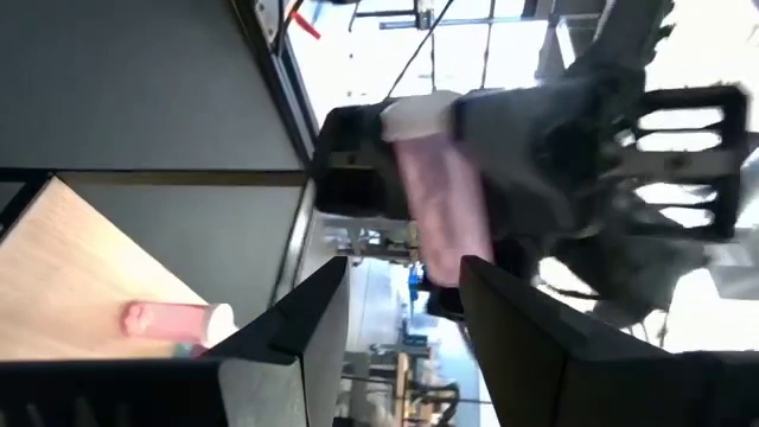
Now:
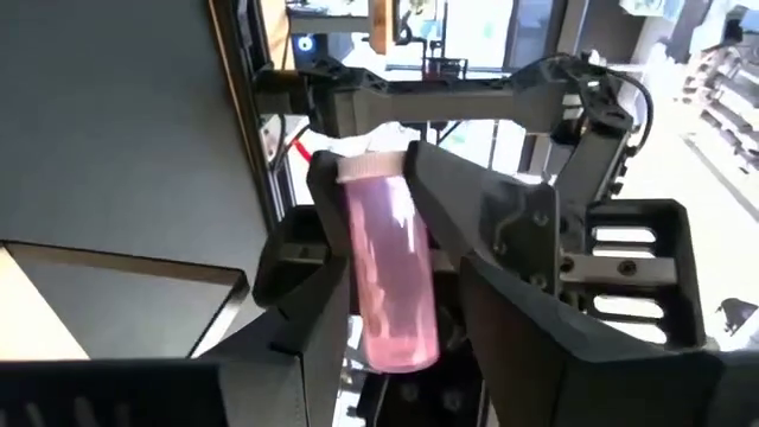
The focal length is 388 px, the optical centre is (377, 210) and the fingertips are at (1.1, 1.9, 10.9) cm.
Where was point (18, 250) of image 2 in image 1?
[69, 177]
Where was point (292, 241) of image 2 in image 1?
[338, 150]
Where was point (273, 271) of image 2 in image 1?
[326, 176]
